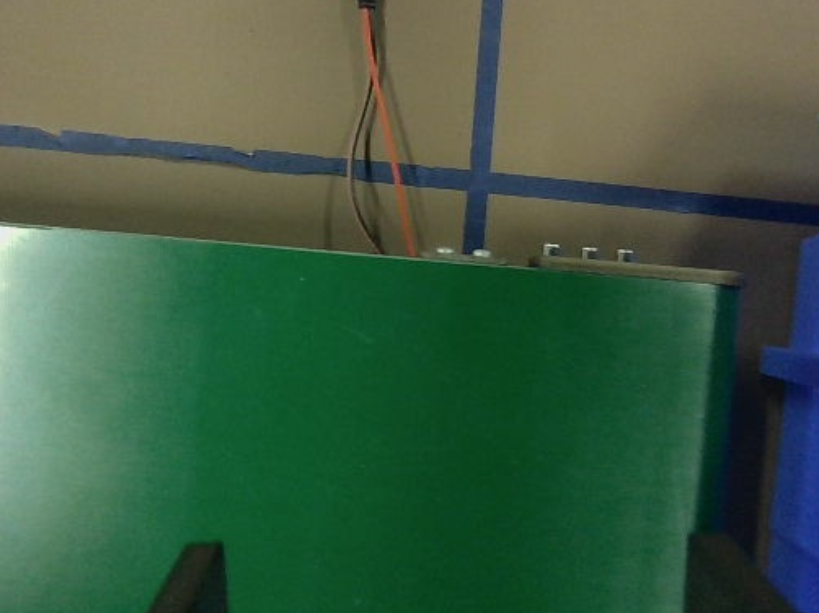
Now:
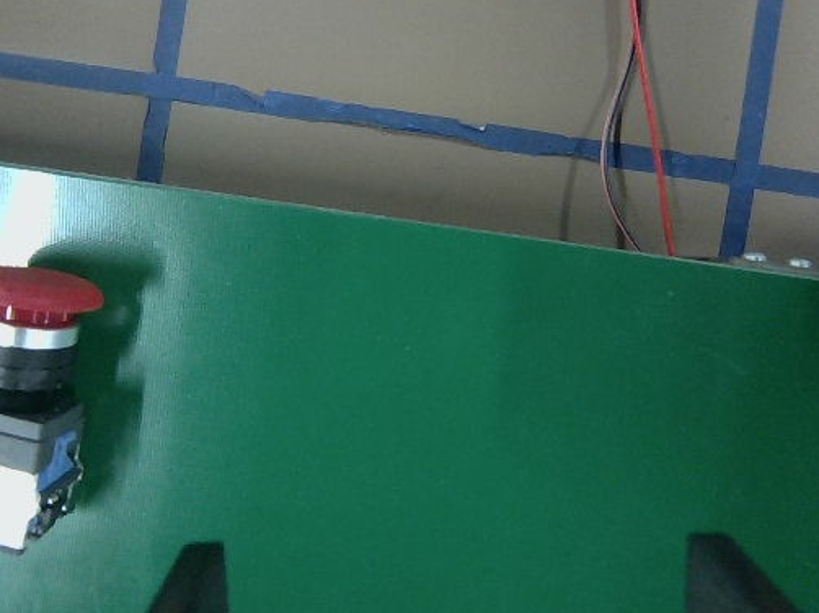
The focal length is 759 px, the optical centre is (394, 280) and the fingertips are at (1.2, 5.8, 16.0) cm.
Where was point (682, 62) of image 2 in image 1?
[418, 90]
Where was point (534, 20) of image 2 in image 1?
[289, 60]
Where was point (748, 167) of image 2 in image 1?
[481, 175]
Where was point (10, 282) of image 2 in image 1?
out of view
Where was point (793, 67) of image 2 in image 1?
[514, 89]
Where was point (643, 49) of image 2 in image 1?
[381, 81]
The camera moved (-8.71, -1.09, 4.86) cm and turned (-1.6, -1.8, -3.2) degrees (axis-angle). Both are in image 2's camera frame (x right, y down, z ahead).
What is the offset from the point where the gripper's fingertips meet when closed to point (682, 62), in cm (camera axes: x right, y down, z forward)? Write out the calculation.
Same point in image 1: (418, 90)
Lens distortion: small
Without the rotation = (418, 90) rotated by (1.6, 1.8, 3.2) degrees = (453, 69)
Disparity in x = 453 - 682 = -229 px
Pixels from centre = 453 - 394 = 59 px
Depth = (focal length * move right - pixels from centre * move ahead) / disparity = (759 * (-8.71) - 59 * 4.86) / (-229) = (-6610.89 - 286.74) / (-229) = -6897.63 / (-229) = 30.1 cm
Right of the camera = (x - centre x) * depth / focal length = (682 - 394) * 30.1 / 759 = 11.4 cm
Down from the camera = (y - centre y) * depth / focal length = (62 - 280) * 30.1 / 759 = -8.6 cm
Offset = (right, down, depth) - fingertips = (11.4, -8.6, 30.1) - (1.2, 5.8, 16.0) = (10.2, -14.4, 14.1) cm
Between the fingers? no
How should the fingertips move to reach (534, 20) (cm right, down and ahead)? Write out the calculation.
Same point in image 1: (289, 60)
Lens distortion: small
Without the rotation = (289, 60) rotated by (1.6, 1.8, 3.2) degrees = (325, 33)
Disparity in x = 325 - 534 = -209 px
Pixels from centre = 325 - 394 = -69 px
Depth = (focal length * move right - pixels from centre * move ahead) / disparity = (759 * (-8.71) - (-69) * 4.86) / (-209) = (-6610.89 - (-335.34)) / (-209) = -6275.55 / (-209) = 30.0 cm
Right of the camera = (x - centre x) * depth / focal length = (534 - 394) * 30.0 / 759 = 5.5 cm
Down from the camera = (y - centre y) * depth / focal length = (20 - 280) * 30.0 / 759 = -10.3 cm
Offset = (right, down, depth) - fingertips = (5.5, -10.3, 30.0) - (1.2, 5.8, 16.0) = (4.3, -16.1, 14.0) cm
Between the fingers? no
